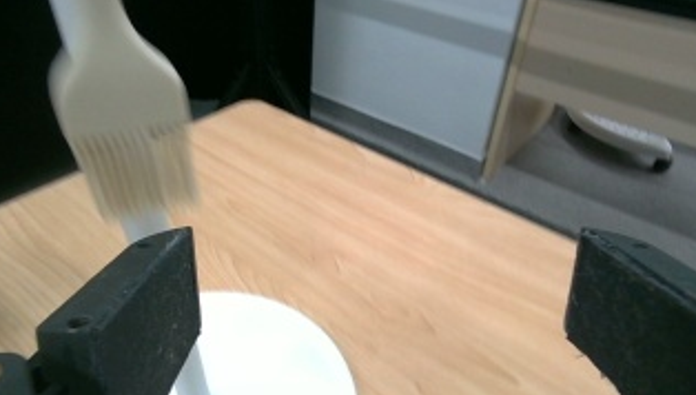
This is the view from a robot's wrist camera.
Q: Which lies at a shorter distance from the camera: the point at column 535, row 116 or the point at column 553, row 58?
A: the point at column 553, row 58
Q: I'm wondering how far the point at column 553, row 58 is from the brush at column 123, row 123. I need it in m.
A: 1.38 metres
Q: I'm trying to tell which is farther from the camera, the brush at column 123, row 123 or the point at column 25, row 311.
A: the point at column 25, row 311
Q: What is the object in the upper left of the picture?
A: A pale, cream-coloured brush
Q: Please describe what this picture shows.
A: A pale brush appears at the left above a light wooden table with a round white object on it, framed by two dark gripper fingers.
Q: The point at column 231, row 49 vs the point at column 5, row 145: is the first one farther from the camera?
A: yes
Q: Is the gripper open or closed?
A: The gripper is open.
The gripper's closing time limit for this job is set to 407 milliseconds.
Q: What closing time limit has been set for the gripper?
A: The closing time limit is set to 407 milliseconds.
